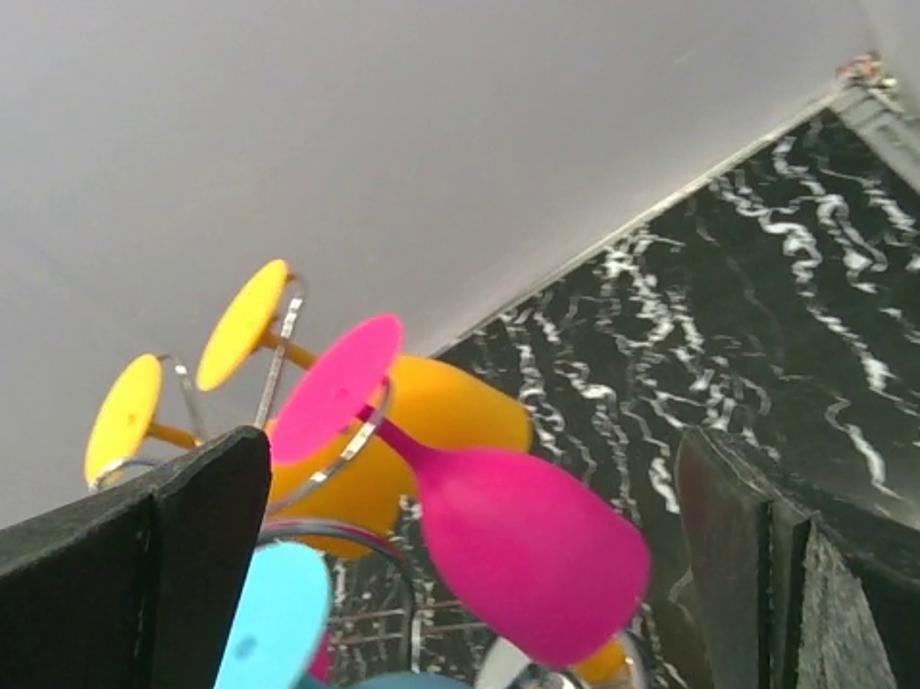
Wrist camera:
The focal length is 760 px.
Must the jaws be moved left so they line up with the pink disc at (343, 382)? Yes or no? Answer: Yes.
